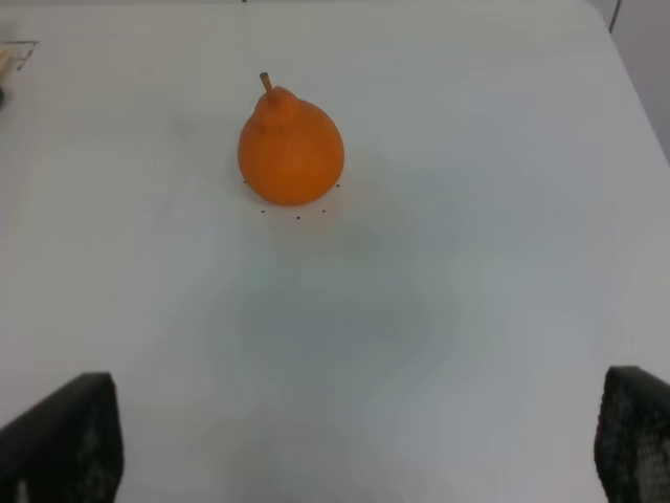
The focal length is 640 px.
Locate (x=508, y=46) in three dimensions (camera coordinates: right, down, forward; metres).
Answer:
(0.174, -0.210, 0.655)

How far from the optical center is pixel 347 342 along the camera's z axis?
1.396 ft

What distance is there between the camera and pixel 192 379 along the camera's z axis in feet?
1.33

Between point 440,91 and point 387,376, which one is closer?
point 387,376

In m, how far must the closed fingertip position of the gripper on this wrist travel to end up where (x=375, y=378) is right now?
0.29

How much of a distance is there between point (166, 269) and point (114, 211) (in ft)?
0.25

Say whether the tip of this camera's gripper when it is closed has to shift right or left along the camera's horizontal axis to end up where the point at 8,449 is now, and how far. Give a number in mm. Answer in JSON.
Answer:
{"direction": "left", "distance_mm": 49}

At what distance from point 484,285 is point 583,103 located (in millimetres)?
247

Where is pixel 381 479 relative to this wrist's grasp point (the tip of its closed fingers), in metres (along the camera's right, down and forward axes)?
(0.023, 0.100, 0.247)

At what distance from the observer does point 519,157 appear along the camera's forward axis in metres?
0.55

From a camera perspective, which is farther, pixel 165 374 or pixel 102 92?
pixel 102 92

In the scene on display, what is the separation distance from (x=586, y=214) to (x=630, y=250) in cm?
4.4

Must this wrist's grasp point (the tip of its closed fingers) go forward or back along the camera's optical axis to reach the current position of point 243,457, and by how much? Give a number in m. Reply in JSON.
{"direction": "forward", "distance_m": 0.254}

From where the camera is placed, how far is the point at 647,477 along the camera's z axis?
111 millimetres

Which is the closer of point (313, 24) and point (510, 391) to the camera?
point (510, 391)

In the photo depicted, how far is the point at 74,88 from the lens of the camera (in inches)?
23.55

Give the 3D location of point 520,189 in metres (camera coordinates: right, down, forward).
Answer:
(0.149, -0.051, 0.520)

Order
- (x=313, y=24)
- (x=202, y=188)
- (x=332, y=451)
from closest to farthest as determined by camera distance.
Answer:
(x=332, y=451) < (x=202, y=188) < (x=313, y=24)

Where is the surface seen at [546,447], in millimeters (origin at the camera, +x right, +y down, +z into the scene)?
(124, 116, 381)

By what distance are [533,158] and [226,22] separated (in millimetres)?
351

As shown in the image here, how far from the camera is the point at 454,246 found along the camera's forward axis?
480 millimetres

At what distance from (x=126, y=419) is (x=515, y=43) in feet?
1.70

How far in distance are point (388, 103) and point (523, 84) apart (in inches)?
5.28

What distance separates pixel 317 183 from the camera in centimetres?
48.0

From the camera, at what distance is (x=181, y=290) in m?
0.45

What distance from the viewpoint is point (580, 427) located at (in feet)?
1.28

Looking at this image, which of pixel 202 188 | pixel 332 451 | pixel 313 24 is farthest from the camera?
pixel 313 24
